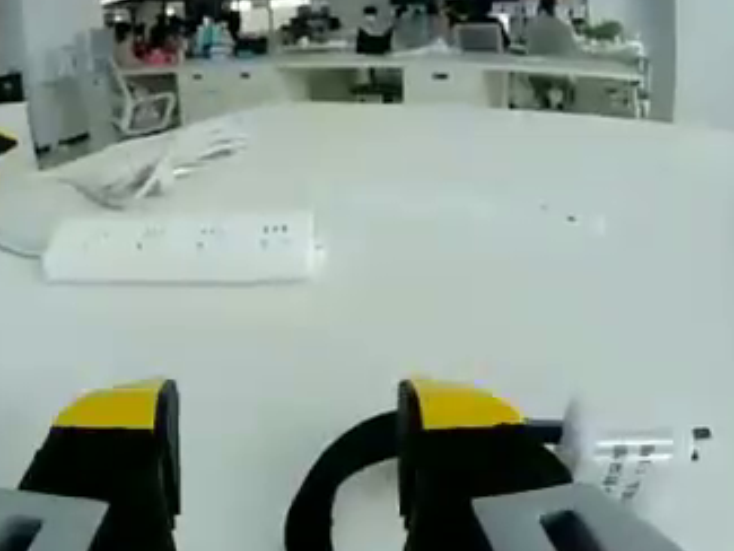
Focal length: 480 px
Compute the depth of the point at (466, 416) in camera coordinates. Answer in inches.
approximately 3.9 inches

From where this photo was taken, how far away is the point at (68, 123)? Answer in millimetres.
approximately 3672 millimetres

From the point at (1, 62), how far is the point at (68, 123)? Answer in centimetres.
approximately 101.7 centimetres

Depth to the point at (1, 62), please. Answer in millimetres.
approximately 3257 millimetres

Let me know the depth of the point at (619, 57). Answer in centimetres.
approximately 340.7 centimetres

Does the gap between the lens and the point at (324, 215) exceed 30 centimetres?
yes

